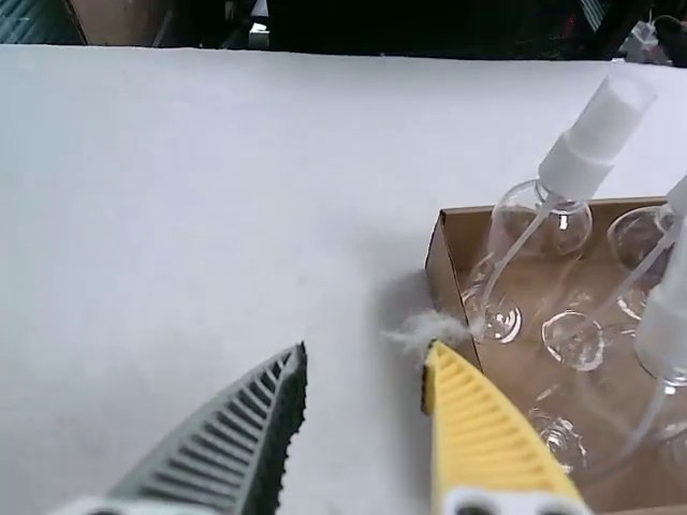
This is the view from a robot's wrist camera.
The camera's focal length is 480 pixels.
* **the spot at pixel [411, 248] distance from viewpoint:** 12.0 in.
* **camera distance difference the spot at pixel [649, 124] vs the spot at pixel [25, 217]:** 2.5 in.
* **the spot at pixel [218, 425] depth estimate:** 3.8 in.
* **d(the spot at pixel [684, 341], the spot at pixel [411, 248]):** 7.0 in.
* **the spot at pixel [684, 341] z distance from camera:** 5.5 in.
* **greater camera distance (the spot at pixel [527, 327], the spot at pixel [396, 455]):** The spot at pixel [527, 327].
